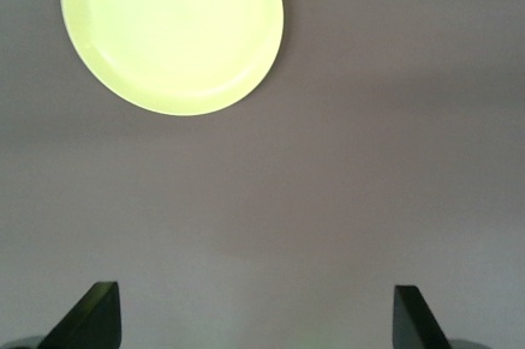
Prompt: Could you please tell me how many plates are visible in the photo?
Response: There is one plate visible.

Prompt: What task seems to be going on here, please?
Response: The open gripper may be about to handle the plate or place something on it, but the exact task isn't clear.

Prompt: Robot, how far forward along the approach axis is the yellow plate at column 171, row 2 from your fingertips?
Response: 25.5 centimetres

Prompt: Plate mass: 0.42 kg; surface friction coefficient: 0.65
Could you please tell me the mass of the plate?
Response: The plate's mass is 0.42 kg.

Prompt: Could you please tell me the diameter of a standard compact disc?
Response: A standard compact disc is 12 centimeters in diameter.

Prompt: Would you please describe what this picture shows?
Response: The picture shows a bright yellow-green plate, partly cut off at the top, on a plain gray surface, with two dark gripper fingers at the bottom edge.

